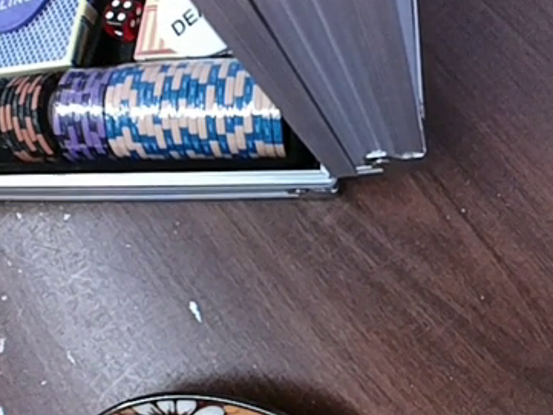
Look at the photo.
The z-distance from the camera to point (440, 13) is 21.9 centimetres.
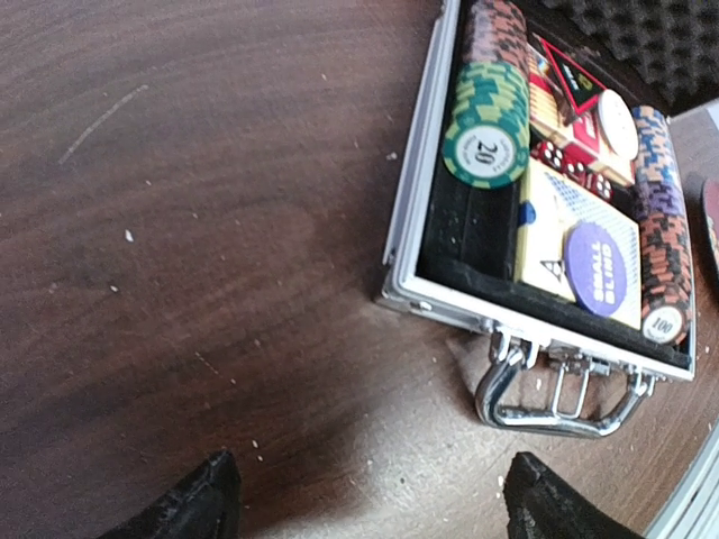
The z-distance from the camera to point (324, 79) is 17.2 centimetres.
